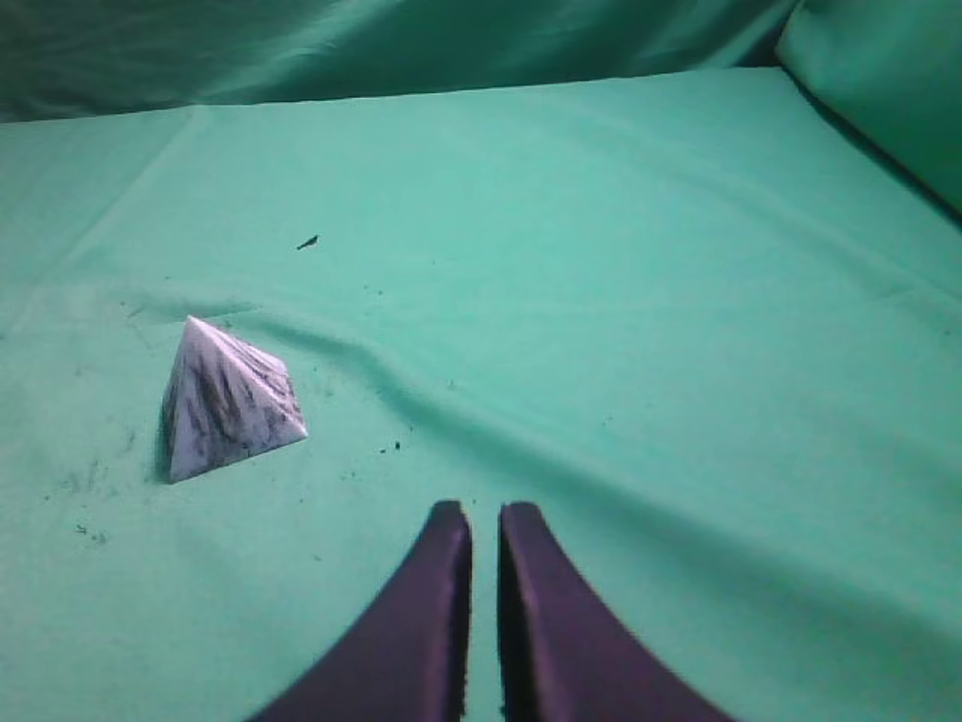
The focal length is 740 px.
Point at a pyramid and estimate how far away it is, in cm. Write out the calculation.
Location: (229, 409)
Endpoints: (194, 317), (240, 459)
Apparent size = √((240 − 194)² + (459 − 317)²) = 149 px
True size ≈ 6.3 cm
Distance from the camera = focal length × true size / apparent size = 740 × 6.3 / 149 = 31.3 cm
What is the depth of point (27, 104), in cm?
69.9
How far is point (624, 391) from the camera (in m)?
0.333
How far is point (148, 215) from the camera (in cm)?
50.7
